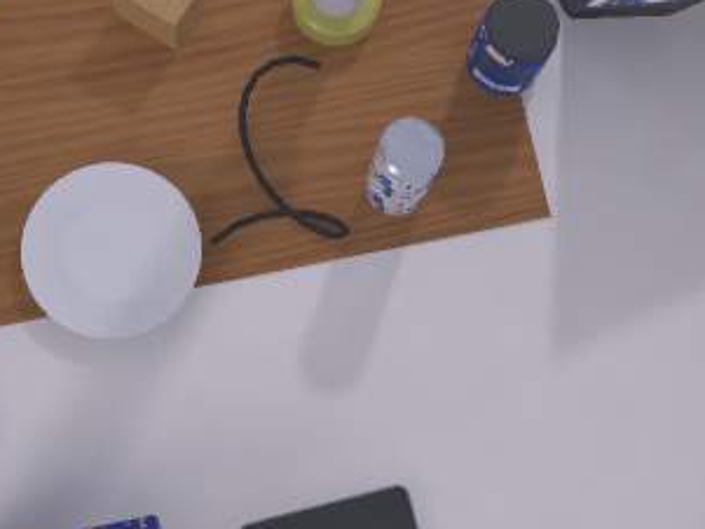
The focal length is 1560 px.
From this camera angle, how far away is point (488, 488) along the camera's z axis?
134.7cm

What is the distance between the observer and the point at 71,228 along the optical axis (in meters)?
1.355

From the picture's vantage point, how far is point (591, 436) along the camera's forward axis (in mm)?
1363

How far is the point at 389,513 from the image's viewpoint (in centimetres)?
132.8

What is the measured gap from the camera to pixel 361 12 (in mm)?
1382

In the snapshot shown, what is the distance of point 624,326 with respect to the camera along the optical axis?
138.4cm
